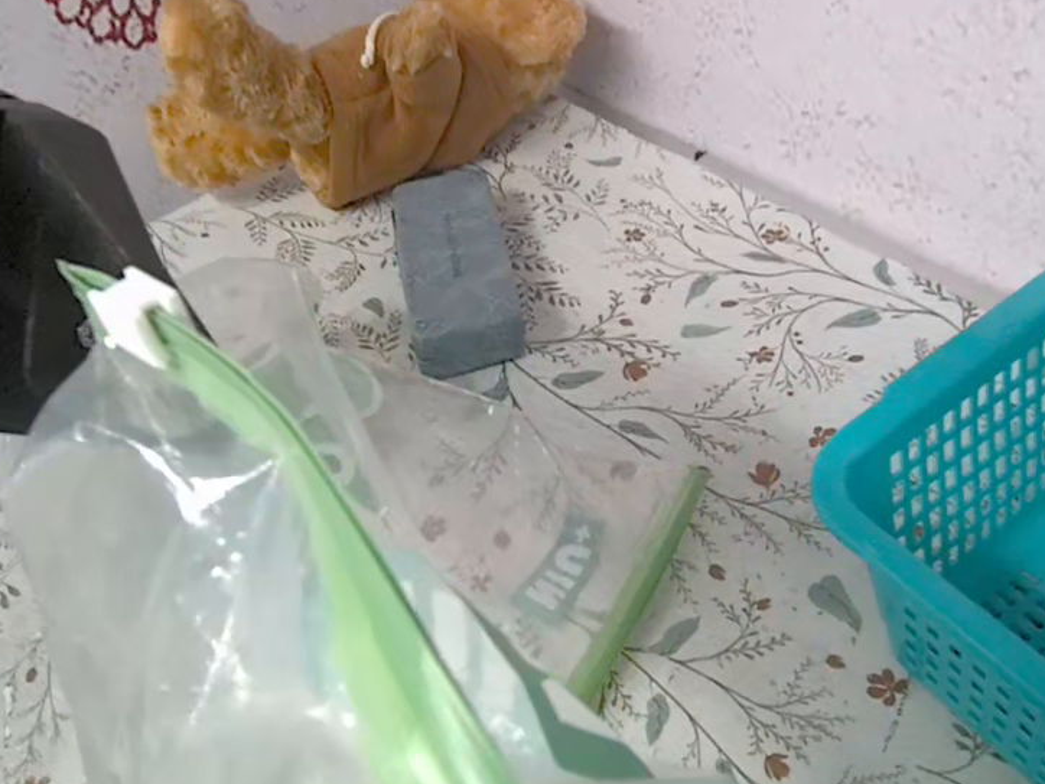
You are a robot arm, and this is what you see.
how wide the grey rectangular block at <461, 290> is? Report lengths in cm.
It's about 6.6 centimeters across.

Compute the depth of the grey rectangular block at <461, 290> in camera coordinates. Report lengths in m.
The grey rectangular block at <461, 290> sits about 0.585 meters away.

